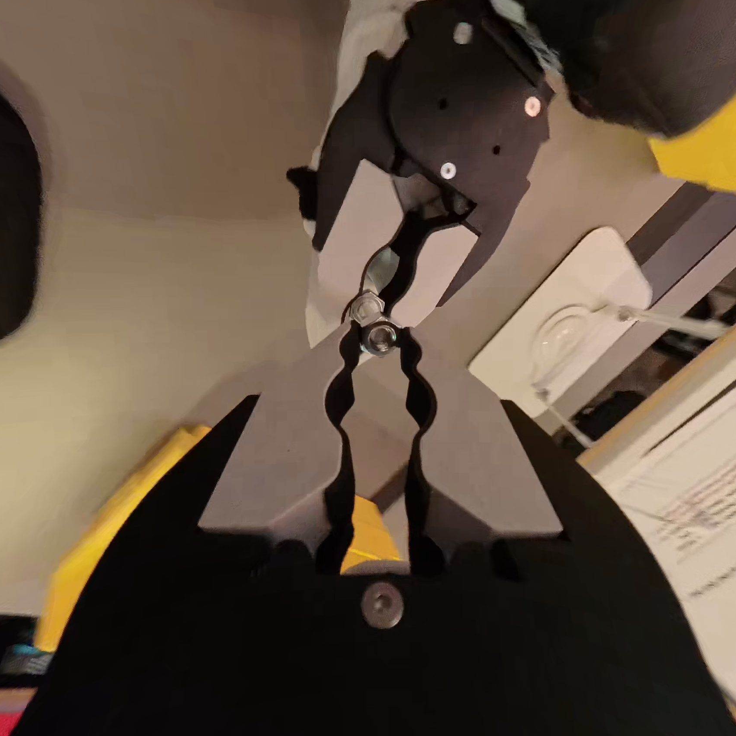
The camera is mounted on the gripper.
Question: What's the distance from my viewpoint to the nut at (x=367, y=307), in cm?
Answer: 16.6 cm

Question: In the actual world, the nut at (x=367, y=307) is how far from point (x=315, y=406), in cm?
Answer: 8.5 cm

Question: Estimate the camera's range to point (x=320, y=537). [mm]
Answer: 75 mm

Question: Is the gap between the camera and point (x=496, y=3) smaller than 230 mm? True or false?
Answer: true

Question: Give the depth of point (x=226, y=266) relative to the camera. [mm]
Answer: 292 mm

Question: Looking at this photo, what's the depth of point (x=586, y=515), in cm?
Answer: 6.5 cm

